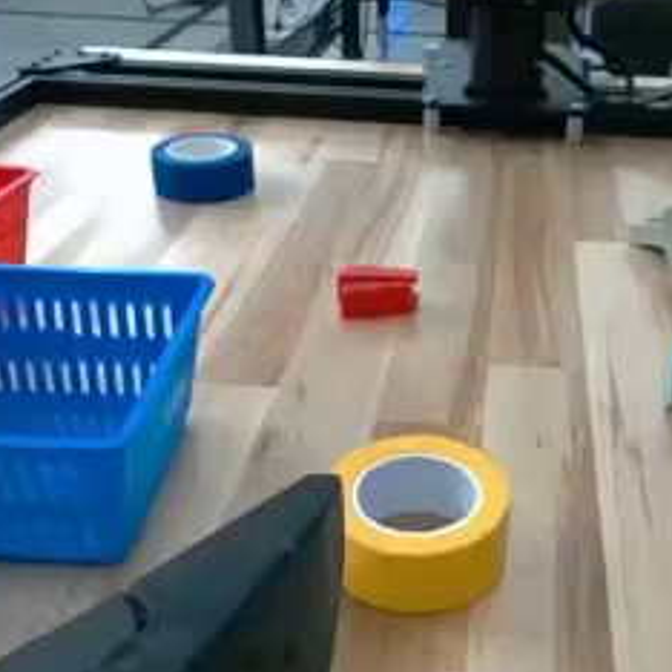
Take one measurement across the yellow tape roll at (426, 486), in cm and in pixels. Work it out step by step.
Actual size ≈ 6.0 cm
Edges: (422, 437), (422, 610)
Size in the image = 610 − 437 = 173 px
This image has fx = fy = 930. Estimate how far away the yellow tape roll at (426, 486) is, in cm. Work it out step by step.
Depth = focal length × actual size ÷ size in the image = 930 × 6.0 ÷ 173 = 32.3 cm
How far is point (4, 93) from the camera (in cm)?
70.4
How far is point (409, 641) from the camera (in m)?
0.287
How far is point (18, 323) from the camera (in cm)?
36.5
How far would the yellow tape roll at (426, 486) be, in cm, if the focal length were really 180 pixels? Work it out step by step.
Depth = focal length × actual size ÷ size in the image = 180 × 6.0 ÷ 173 = 6.2 cm
